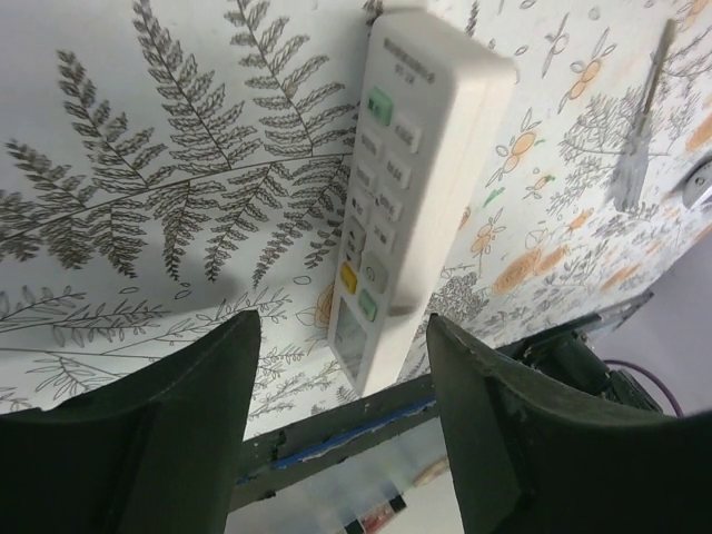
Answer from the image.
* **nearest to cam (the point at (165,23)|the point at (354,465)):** the point at (165,23)
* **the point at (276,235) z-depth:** 144 millimetres
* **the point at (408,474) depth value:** 702 millimetres
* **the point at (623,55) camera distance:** 178 millimetres
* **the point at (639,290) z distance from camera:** 632 millimetres
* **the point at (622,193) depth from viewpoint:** 281 millimetres
